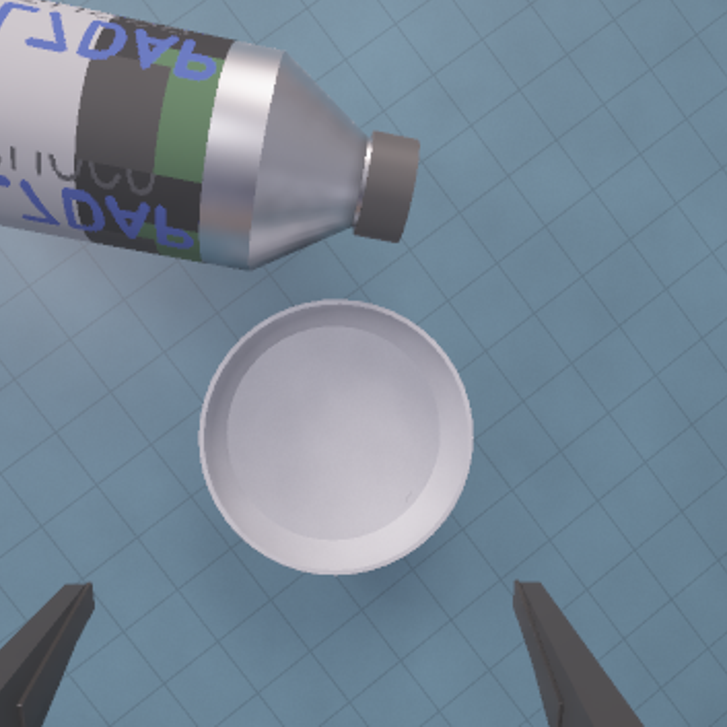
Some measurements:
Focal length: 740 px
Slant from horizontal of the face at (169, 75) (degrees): 17
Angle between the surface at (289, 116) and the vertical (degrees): 54
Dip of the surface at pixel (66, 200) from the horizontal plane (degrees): 52
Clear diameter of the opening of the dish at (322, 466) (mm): 80
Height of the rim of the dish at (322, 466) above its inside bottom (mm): 15
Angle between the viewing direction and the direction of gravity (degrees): 6
